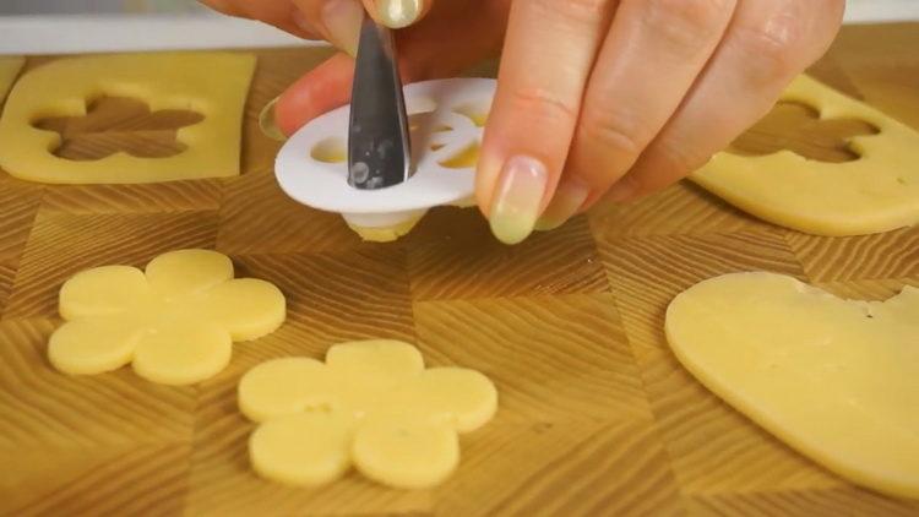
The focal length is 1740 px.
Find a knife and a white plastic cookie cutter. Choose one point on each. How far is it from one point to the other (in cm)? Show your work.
Knife: pixel (378, 114), depth ≈ 27.5 cm
White plastic cookie cutter: pixel (431, 159), depth ≈ 27.7 cm
Offset in the image plane ≈ 1.1 cm
Depth offset = 27.7 - 27.5 = 0.2 cm
Straight-line distance = sqrt(offset in the image plane^2 + depth offset^2) = sqrt(1.1^2 + 0.2^2) = 1.1 cm
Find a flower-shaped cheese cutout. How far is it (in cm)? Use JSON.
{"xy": [362, 414], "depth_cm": 25.8}
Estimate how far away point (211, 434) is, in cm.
25.8
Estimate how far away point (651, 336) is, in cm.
27.8
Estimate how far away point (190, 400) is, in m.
0.264
